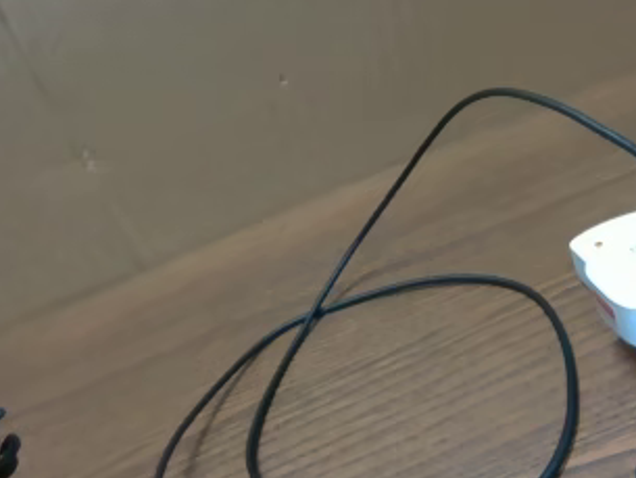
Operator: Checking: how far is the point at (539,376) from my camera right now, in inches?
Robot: 13.7 in
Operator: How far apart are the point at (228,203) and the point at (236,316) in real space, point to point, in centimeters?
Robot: 15.6 cm
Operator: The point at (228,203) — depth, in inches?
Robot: 25.3 in
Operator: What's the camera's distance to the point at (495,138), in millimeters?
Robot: 601 mm
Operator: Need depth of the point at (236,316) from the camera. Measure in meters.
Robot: 0.519 m
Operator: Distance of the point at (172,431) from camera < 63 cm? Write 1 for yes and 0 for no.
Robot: 1
